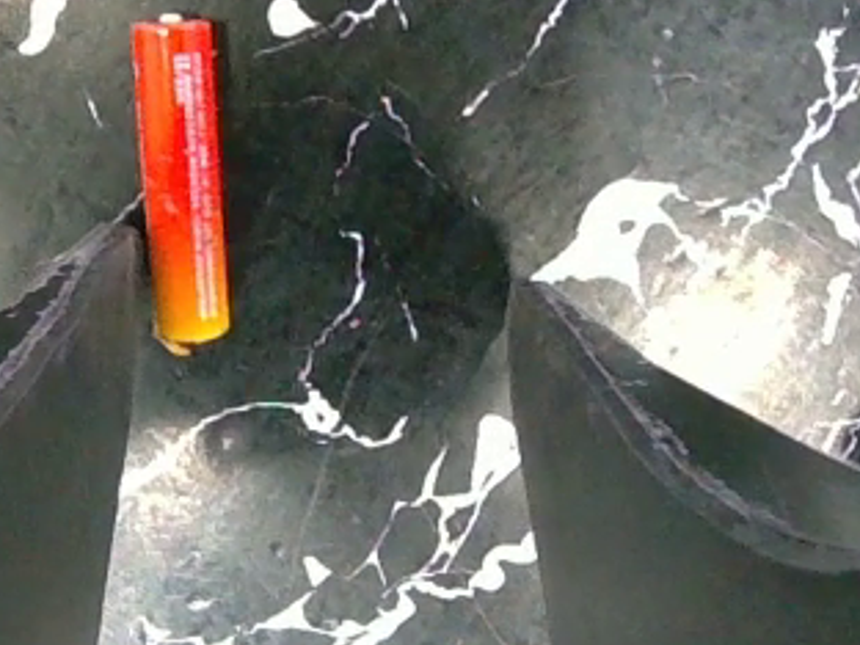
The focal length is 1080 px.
Prompt: How long is the red-orange battery?
A. 45 millimetres
B. 94 millimetres
Response: A.

Prompt: How far from the camera would you say the red-orange battery is?
A. 636 millimetres
B. 66 millimetres
C. 140 millimetres
D. 299 millimetres
Response: C.

Prompt: Estimate the red-orange battery's real width, not how big it looks in the image. (Unit: mm) A rough figure will do.
Response: 10 millimetres

